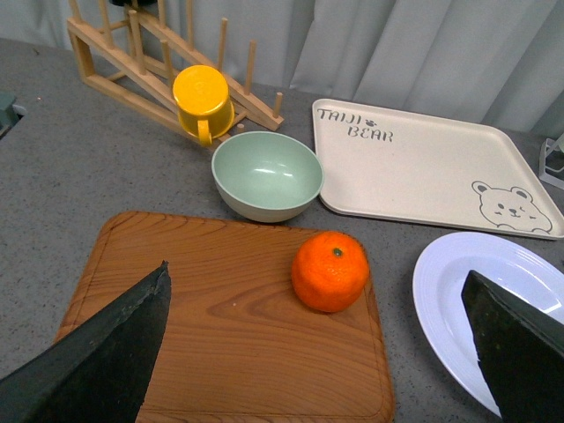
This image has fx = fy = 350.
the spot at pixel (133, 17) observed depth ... 483 mm
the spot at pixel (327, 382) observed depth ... 317 mm
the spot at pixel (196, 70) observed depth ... 424 mm
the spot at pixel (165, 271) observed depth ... 96 mm
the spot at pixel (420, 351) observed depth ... 360 mm
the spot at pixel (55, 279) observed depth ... 345 mm
